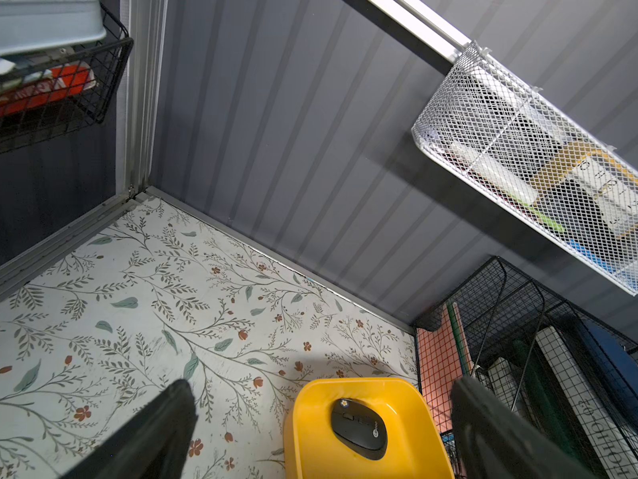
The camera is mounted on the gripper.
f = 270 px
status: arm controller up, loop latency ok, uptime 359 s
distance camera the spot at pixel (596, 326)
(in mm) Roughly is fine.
530 mm.
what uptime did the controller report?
It reported an uptime of 359 s.
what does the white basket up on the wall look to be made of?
It looks like white metal mesh.
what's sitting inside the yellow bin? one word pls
Mouse
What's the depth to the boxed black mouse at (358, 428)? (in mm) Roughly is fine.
400 mm.
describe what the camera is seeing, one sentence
A gripper's view of a floral-patterned surface with a yellow container holding a dark object, surrounded by grey ribbed walls and wire baskets holding assorted items.
